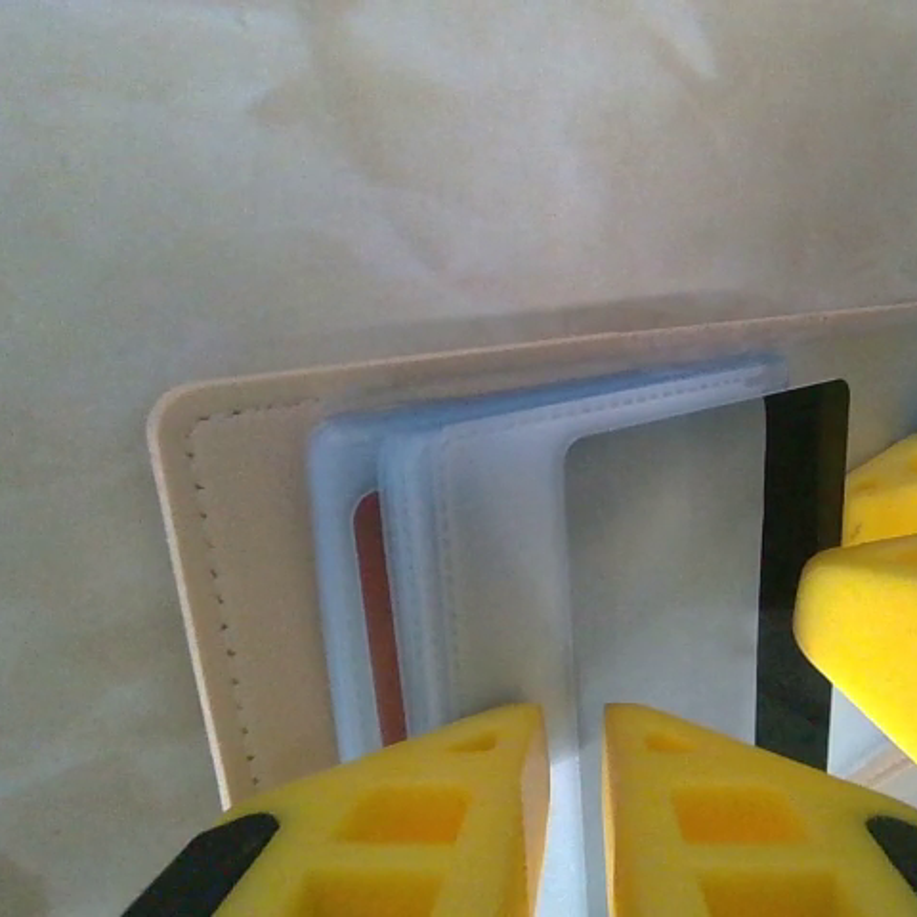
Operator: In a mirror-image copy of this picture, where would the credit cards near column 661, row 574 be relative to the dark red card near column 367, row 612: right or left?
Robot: Left
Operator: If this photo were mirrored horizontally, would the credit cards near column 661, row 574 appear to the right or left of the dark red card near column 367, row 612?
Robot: Left
